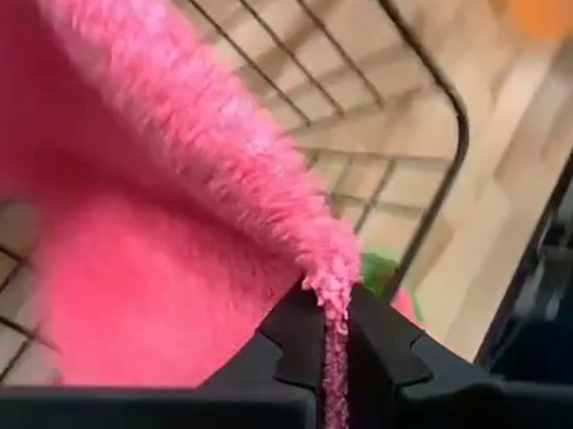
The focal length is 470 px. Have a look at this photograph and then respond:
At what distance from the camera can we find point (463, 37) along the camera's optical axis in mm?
405

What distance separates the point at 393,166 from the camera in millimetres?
367

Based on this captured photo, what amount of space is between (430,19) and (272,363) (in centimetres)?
38.5

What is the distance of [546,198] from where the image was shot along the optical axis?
19.27 inches

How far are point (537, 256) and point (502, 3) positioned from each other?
0.253m

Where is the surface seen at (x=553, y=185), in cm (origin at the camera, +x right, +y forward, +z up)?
(28.8, 49.7, 3.2)

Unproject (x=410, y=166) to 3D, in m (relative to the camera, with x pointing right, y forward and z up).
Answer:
(0.101, 0.378, 0.039)

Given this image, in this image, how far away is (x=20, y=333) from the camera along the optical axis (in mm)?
231

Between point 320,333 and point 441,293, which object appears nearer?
point 320,333

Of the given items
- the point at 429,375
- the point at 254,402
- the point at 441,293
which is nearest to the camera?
the point at 254,402

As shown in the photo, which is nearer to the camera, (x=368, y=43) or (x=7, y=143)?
(x=7, y=143)

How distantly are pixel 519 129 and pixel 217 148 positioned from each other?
0.428m

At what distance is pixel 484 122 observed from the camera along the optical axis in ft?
1.401

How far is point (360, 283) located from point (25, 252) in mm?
198

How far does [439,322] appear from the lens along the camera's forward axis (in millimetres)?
408

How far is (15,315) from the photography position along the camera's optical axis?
229mm

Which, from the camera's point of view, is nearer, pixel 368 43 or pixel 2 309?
pixel 2 309

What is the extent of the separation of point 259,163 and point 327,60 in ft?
0.778

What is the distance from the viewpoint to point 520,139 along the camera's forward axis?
0.460 meters

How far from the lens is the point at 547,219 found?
1.596 ft

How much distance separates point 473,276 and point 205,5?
32.7 centimetres

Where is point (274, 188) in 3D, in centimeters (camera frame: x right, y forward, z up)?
(-0.3, 11.0, 0.6)

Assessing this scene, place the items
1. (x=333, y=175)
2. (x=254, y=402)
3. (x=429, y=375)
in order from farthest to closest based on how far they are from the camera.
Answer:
(x=333, y=175), (x=429, y=375), (x=254, y=402)
